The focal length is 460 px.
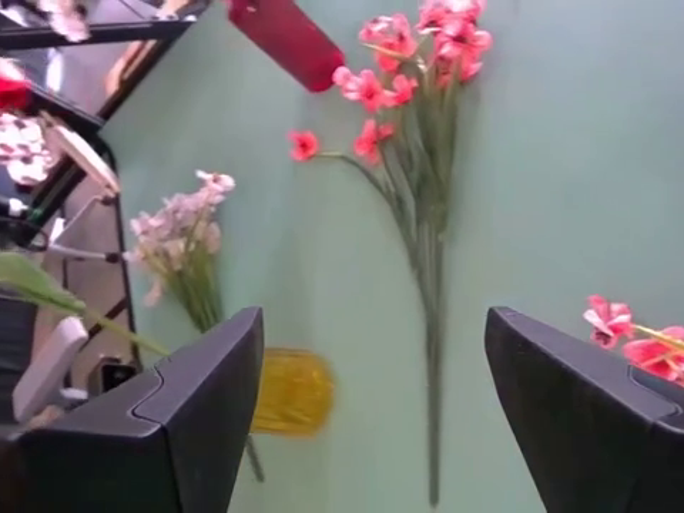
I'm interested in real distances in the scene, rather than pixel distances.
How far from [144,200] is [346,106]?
0.33m

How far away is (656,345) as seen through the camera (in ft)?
0.78

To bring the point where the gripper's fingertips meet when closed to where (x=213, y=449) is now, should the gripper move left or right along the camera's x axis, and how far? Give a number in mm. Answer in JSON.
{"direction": "left", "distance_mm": 31}

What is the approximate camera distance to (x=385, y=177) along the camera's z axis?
0.39m

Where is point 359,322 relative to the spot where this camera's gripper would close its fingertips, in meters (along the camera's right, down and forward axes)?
(0.003, 0.034, 0.256)

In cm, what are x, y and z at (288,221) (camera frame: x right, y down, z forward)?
(-5.1, -3.4, 44.4)

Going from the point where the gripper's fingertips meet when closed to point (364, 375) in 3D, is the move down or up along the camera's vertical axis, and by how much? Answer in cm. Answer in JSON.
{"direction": "down", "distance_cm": 7.2}

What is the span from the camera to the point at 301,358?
1.196 feet

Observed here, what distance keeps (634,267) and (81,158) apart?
2.280 feet

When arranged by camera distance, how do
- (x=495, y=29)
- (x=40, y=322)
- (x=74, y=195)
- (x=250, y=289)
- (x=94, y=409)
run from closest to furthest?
(x=94, y=409) < (x=495, y=29) < (x=250, y=289) < (x=74, y=195) < (x=40, y=322)

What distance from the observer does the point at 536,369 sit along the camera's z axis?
8.4 centimetres

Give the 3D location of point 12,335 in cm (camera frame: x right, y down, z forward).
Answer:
(-171.3, 41.1, 238.4)

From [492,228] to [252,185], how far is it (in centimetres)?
26.6

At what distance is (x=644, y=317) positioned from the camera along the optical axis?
0.25 meters

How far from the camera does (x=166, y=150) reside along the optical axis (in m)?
0.62

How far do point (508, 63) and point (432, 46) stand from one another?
6.2cm

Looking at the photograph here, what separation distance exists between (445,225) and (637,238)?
0.401 feet

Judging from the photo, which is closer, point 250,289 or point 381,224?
point 381,224

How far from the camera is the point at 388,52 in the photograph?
0.38 meters

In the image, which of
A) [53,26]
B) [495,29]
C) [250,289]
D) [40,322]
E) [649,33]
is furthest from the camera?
[40,322]

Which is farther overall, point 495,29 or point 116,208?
point 116,208

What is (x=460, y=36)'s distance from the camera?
34.8 centimetres

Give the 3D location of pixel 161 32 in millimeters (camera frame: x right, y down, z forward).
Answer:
(-254, -316, 645)

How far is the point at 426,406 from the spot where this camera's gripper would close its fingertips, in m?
0.23

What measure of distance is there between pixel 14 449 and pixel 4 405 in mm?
2820

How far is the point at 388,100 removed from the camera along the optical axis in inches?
15.26

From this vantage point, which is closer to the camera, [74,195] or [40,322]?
[74,195]
